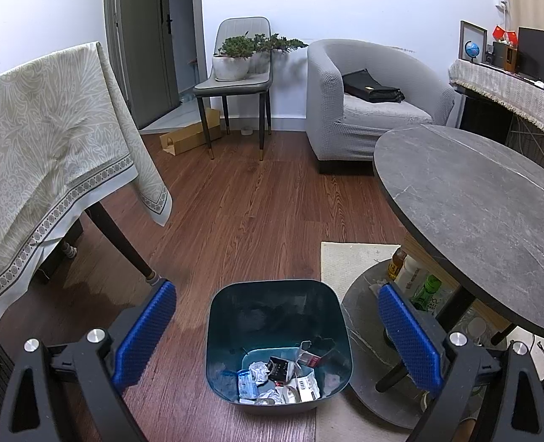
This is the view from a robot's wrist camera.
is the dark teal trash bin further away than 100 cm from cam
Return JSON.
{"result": false}

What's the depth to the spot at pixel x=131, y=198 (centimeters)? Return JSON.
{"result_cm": 119.4}

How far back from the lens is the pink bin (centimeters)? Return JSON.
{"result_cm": null}

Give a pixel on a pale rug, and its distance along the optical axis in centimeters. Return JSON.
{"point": [349, 264], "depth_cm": 83.0}

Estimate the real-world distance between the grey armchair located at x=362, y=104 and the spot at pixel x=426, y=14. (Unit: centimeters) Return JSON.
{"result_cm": 98.2}

